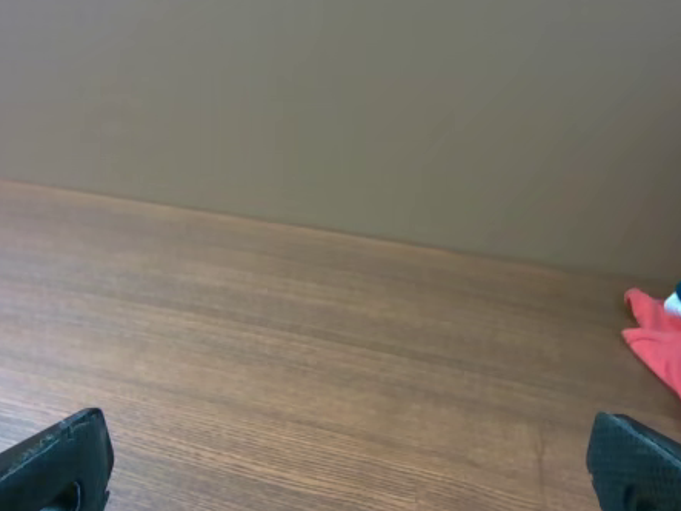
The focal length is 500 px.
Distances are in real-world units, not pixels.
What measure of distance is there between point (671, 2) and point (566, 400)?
0.387m

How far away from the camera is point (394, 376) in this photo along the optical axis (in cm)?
39.8

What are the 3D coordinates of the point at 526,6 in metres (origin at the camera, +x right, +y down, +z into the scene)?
(0.186, -0.248, 0.487)

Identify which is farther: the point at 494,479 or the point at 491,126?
the point at 491,126

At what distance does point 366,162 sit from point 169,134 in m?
0.259

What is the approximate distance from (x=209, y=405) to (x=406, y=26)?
16.48 inches

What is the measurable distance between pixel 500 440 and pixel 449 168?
33.1 cm

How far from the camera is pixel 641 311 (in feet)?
1.622

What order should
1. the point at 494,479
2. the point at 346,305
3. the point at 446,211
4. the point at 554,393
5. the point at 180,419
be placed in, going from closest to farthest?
the point at 494,479, the point at 180,419, the point at 554,393, the point at 346,305, the point at 446,211

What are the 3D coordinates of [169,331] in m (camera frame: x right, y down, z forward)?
(-0.145, 0.065, 0.433)

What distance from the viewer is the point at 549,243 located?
0.592 m

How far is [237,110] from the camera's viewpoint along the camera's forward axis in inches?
24.05

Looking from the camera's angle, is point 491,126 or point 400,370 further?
point 491,126

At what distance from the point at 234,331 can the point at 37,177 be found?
483 millimetres

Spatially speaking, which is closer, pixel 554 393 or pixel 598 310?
pixel 554 393

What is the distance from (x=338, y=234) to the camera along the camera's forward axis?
2.107 feet

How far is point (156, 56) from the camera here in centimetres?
60.6

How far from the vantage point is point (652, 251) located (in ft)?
1.856

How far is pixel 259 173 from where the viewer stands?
2.107 ft

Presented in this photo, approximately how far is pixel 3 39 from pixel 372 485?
699 mm

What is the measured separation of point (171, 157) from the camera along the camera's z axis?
0.663 meters

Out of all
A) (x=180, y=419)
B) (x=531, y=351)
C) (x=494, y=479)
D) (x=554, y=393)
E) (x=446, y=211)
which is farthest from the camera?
(x=446, y=211)

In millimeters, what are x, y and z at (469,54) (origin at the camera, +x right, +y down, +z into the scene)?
(137, -212, 520)
